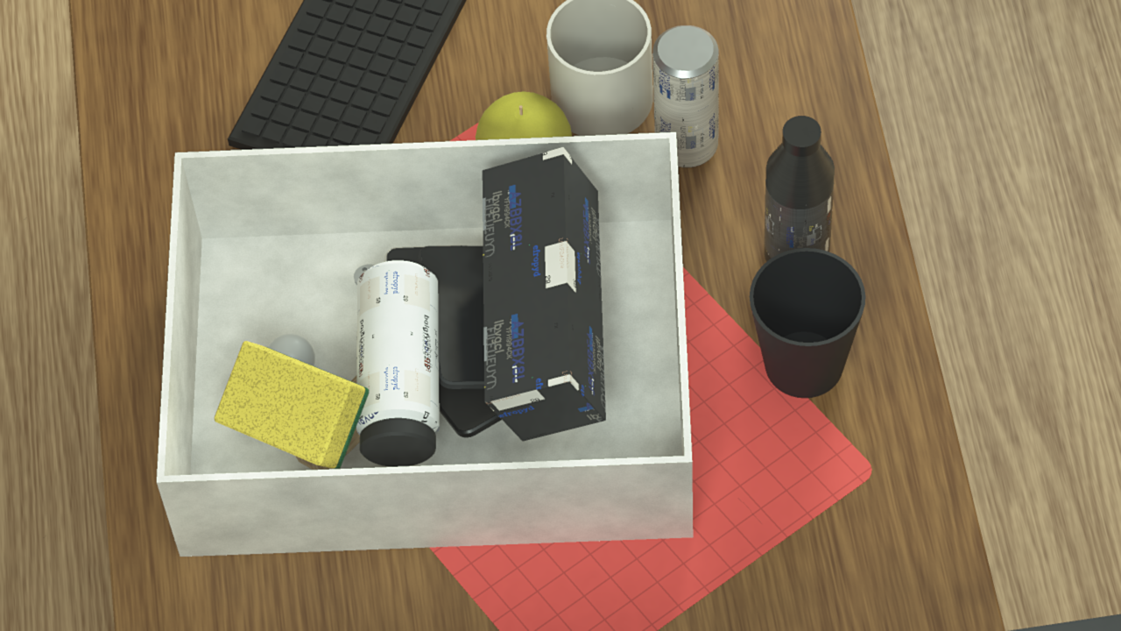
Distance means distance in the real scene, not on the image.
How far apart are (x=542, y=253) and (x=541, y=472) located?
0.581 feet

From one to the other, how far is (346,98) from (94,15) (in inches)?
9.92

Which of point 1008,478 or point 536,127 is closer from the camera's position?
point 536,127

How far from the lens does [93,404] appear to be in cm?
324.5

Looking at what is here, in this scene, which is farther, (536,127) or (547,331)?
(536,127)

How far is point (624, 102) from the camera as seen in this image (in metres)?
2.564

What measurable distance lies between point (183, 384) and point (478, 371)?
0.766ft

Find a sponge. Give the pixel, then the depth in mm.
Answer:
[292, 405], 2344 mm

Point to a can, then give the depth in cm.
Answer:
[687, 92], 248.6 cm

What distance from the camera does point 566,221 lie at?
237.6cm

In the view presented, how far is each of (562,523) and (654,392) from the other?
153 millimetres

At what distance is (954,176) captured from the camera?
3352mm

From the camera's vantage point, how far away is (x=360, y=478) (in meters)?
2.306

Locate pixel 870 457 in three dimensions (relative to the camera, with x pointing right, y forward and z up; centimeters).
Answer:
(24.4, 242.8, -11.2)

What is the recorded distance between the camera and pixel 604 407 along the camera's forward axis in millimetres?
2354

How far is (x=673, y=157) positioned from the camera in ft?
8.008

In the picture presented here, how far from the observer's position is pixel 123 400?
2.484 metres

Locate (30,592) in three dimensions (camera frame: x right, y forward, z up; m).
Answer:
(-0.538, 3.131, -0.280)

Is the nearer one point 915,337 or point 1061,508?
point 915,337
